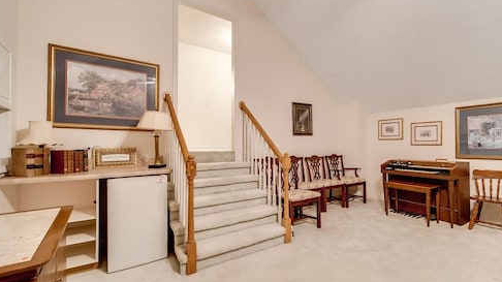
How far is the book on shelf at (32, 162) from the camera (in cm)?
210.2
